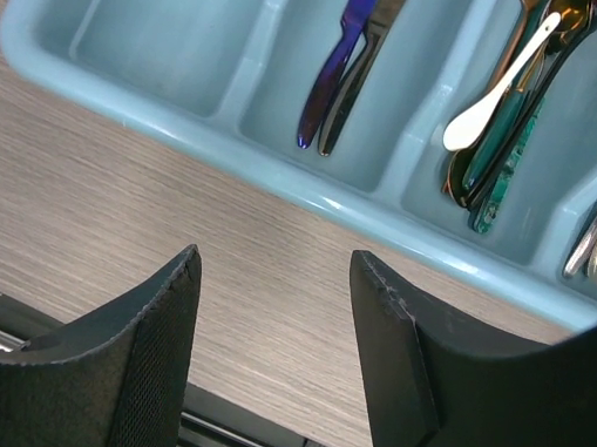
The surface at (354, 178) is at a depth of 0.35 m.
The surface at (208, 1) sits 0.34 m from the camera.
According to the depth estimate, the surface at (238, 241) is 0.36 m from the camera.
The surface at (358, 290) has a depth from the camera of 0.14 m.
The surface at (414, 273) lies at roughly 0.37 m from the camera.
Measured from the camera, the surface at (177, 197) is 0.35 m away.
